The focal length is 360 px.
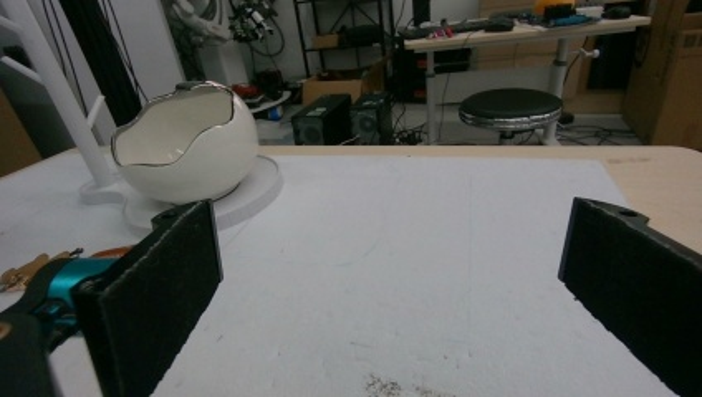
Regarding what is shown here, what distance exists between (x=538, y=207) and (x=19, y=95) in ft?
8.70

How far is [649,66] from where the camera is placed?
175.4 centimetres

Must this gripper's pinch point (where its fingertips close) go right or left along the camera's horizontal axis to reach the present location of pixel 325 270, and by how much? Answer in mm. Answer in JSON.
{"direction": "left", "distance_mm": 28}

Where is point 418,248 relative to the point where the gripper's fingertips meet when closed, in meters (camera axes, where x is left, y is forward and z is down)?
(-0.043, 0.165, 0.033)

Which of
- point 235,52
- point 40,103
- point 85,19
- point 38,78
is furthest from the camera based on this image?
point 235,52

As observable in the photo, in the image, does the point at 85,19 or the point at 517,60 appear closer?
the point at 85,19

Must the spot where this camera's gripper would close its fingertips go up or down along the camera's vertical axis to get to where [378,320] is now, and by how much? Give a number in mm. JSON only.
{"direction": "down", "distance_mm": 69}

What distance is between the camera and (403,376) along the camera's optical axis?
188 mm

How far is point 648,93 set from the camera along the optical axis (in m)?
1.74

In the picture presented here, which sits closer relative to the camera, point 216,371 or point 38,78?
point 216,371

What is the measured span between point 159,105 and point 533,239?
38.3 cm

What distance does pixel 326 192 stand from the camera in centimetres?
37.6

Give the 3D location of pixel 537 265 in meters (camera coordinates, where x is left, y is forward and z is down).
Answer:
(-0.128, 0.246, 0.047)

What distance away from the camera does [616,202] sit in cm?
29.8

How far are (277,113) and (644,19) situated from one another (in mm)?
2387

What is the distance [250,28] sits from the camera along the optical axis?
2.84 metres

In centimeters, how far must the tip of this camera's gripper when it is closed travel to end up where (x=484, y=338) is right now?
13.3

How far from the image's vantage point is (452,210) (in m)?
0.32

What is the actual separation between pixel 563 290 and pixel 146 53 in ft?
8.16

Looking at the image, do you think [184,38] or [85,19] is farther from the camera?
[184,38]

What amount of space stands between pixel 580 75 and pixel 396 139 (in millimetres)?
1185

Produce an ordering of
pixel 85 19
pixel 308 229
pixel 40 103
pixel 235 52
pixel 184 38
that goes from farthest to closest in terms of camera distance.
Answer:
pixel 235 52, pixel 184 38, pixel 40 103, pixel 85 19, pixel 308 229

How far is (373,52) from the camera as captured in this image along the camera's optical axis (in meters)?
2.98

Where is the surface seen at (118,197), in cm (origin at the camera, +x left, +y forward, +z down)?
(26.7, 41.2, 0.0)

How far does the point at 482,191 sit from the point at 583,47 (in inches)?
89.07

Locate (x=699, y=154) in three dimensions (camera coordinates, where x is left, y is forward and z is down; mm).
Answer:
(-376, 385, -47)

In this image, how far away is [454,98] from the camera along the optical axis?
1947mm
